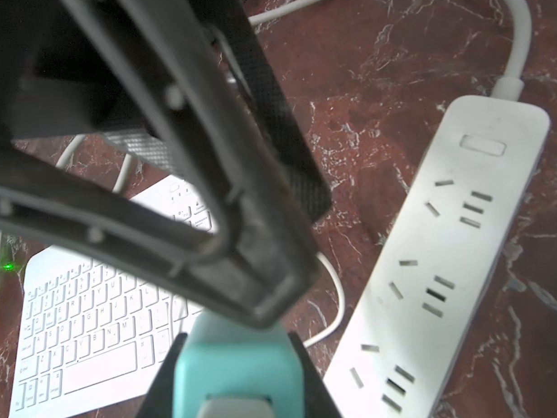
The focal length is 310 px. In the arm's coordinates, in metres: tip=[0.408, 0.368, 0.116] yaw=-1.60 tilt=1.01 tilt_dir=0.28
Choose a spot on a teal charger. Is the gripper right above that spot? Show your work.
Teal charger: pixel (230, 370)
Spot straight below the gripper: (312, 345)
Error right in the picture ~ 0.016 m (as if seen from straight overhead; perspective puts the point's pixel left of the landing spot)
Error up in the picture ~ -0.003 m
Picture right, in the arm's axes = (cos(yaw), sin(yaw)) = (cos(-1.60), sin(-1.60)) = (-0.029, -1.000)
Picture up, in the arm's axes = (-sin(yaw), cos(yaw)) = (1.000, -0.029)
Move = error right * picture right + error up * picture up = 0.016 * (-0.029, -1.000) + (-0.003) * (1.000, -0.029) = (-0.003, -0.016) m
Goal = tip + move = (0.408, 0.368) + (-0.003, -0.016) = (0.405, 0.352) m
Length of the move = sqrt((-0.003)**2 + (-0.016)**2) = 0.016 m
Lined up (within 0.02 m)? 0.016 < 0.02, so yes
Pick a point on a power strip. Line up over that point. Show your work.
Power strip: pixel (433, 264)
Spot straight below the gripper: (312, 345)
Error right in the picture ~ 0.066 m
Error up in the picture ~ 0.032 m
Picture right, in the arm's axes = (cos(yaw), sin(yaw)) = (cos(-1.60), sin(-1.60)) = (-0.029, -1.000)
Picture up, in the arm's axes = (-sin(yaw), cos(yaw)) = (1.000, -0.029)
Move = error right * picture right + error up * picture up = 0.066 * (-0.029, -1.000) + 0.032 * (1.000, -0.029) = (0.030, -0.067) m
Goal = tip + move = (0.408, 0.368) + (0.030, -0.067) = (0.438, 0.301) m
Length of the move = sqrt(0.030**2 + (-0.067)**2) = 0.073 m
Lined up before moving (within 0.02 m)? 0.073 >= 0.02, so no
